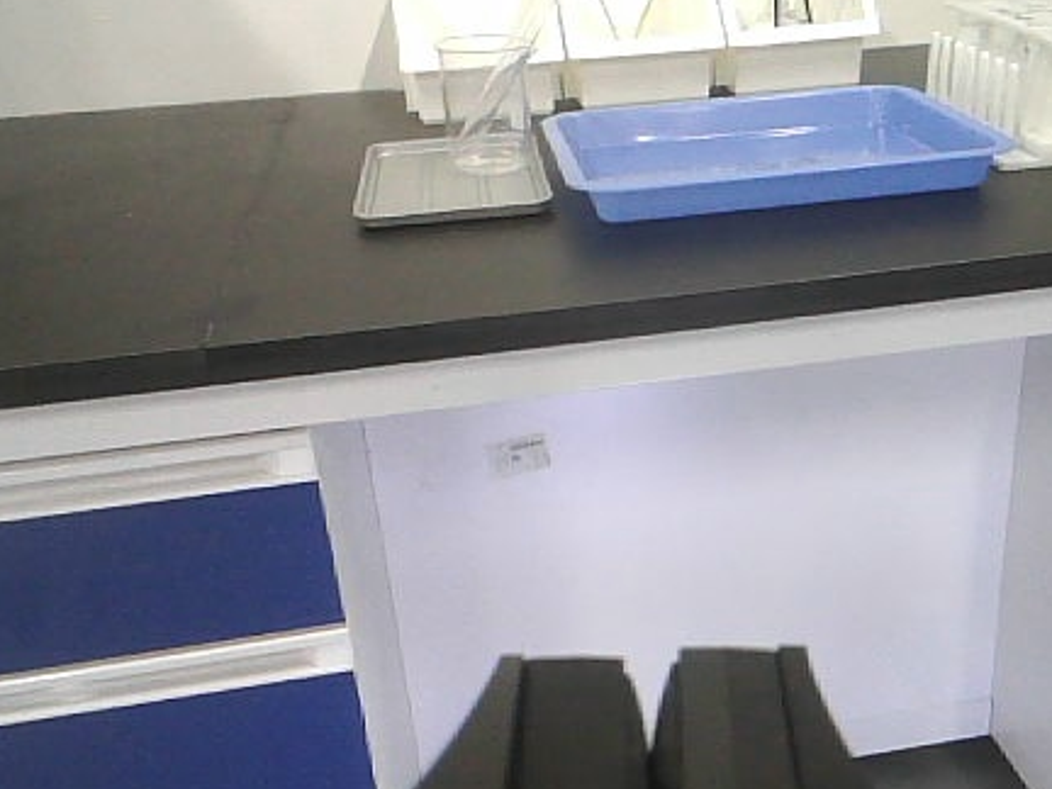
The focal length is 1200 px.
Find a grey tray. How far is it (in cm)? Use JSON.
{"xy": [410, 186], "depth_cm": 94.7}
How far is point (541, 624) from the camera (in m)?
1.235
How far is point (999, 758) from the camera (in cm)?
139.0
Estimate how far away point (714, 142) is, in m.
1.032
